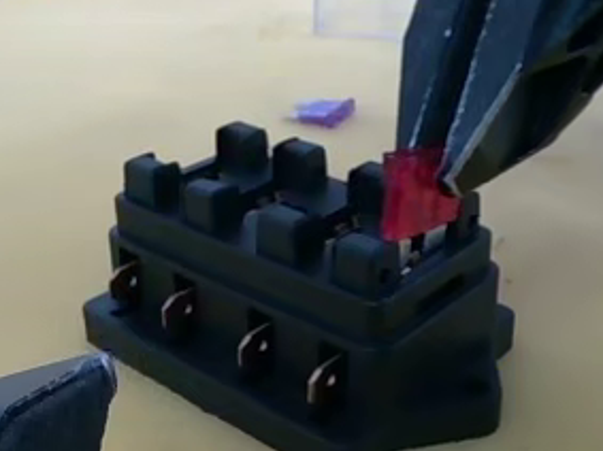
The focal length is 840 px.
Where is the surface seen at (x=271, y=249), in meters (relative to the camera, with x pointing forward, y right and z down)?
(0.135, -0.005, 0.004)

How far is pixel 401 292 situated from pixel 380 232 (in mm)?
15

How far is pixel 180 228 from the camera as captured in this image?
14.8cm

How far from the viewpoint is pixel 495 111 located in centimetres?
11.7

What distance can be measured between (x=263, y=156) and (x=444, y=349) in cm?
5.3

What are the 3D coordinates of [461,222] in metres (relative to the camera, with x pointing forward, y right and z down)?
(0.132, 0.025, -0.001)

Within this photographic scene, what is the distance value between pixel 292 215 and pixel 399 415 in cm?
3.6

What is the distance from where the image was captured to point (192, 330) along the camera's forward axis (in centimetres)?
15.2

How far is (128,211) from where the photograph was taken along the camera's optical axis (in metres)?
0.16

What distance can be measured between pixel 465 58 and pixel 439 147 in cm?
1.4

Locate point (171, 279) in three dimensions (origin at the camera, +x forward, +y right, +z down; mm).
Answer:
(149, -23, 10)

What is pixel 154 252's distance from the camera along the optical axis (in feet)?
0.50

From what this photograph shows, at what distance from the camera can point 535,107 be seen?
0.411ft

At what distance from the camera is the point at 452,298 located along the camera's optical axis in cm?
13.4

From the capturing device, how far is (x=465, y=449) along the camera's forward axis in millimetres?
131

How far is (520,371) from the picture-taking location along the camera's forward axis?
5.83 inches

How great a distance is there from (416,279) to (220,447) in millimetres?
42

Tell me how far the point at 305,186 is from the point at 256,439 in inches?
1.86
